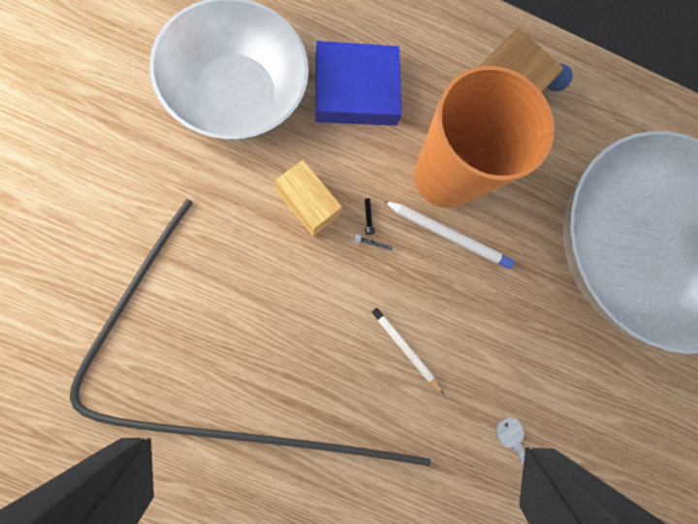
Operator: Give me the depth of the cup at pixel (483, 136). Measure in cm. A rough figure will do. Say it as you would aloud.
Robot: Forty centimetres.
Operator: Tell me how far it is between the pen at pixel (451, 234) and the key at pixel (511, 435). Measure in cm. A rough figure will do. Say it as you would aloud.
Robot: Nineteen centimetres.
Operator: Tell me how far into the scene the pencil at pixel (405, 347) sits, measured from the camera. Measure in cm. A rough figure will do. Say it as you would aloud.
Robot: Thirty-nine centimetres.
Operator: How far off is the bolt at pixel (368, 217) from whoever took this picture in cm? A rough figure will do. Say it as you would aloud.
Robot: Forty-one centimetres.
